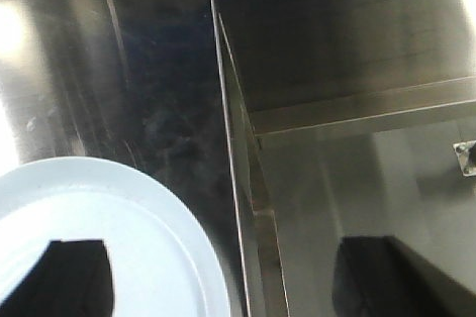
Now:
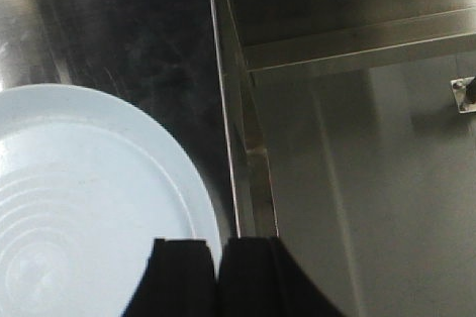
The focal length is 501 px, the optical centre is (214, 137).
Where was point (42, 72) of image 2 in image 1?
[67, 144]
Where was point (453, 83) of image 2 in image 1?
[456, 146]
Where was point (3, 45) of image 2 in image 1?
[31, 120]
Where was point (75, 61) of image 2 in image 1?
[96, 134]
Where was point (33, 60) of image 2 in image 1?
[59, 133]
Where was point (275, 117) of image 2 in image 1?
[282, 179]
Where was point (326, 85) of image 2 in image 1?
[332, 147]
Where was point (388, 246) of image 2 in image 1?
hidden
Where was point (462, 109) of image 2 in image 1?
[466, 172]
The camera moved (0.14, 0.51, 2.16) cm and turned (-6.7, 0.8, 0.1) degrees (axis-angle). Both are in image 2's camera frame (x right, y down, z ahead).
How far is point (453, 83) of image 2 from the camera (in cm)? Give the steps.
Match in image 1: (456, 146)
Lens distortion: small
Corrected for the turn = (456, 146) rotated by (6.7, -0.8, -0.1) degrees = (449, 87)
Parallax in x = 449 - 453 = -4 px, too small to triangulate
Estimated depth ~ 96.8 cm
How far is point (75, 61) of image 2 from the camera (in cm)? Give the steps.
Match in image 1: (96, 134)
Lens distortion: small
Corrected for the turn = (96, 134) rotated by (6.7, -0.8, -0.1) degrees = (88, 75)
Parallax in y = 75 - 61 = 14 px
Pixels from centre = 75 - 137 = -62 px
Depth = (focal length * move down - pixels from centre * move ahead) / parallax = (501 * 0.51 - (-62) * 2.16) / 14 = (255.51 - (-133.92)) / 14 = 389.43 / 14 = 27.8 cm
